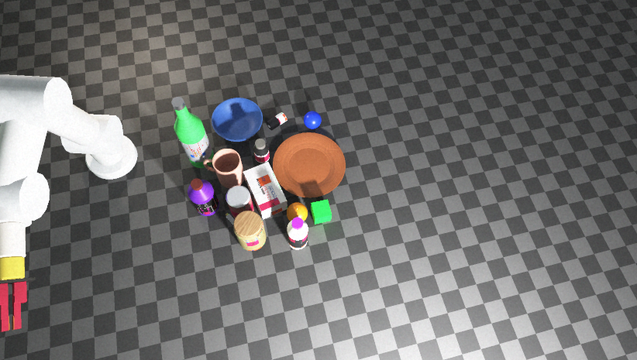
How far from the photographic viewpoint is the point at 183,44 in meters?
1.537

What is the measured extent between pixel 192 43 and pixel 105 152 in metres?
0.560

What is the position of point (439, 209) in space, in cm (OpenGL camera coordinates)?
(36.8, -9.0, -131.6)

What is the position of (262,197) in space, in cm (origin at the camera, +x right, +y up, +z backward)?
(-16.0, -5.1, -123.5)

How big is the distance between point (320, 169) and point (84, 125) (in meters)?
0.657

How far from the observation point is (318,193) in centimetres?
130.4

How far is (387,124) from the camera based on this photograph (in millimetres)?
1435

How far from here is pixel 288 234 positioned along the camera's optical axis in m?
1.160

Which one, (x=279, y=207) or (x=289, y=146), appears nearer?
(x=279, y=207)

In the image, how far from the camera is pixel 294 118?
1.429 m

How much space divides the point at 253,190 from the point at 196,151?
0.200 m

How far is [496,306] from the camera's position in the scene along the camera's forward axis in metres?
1.203

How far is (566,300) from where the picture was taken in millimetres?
1218

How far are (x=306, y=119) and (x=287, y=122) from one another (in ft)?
0.255

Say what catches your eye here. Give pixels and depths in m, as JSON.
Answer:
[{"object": "bottle", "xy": [203, 197], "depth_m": 1.171}, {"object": "can", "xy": [239, 200], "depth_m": 1.171}, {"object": "plate", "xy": [308, 165], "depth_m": 1.355}]

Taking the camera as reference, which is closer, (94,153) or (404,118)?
(94,153)

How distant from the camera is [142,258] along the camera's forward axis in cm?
121.6
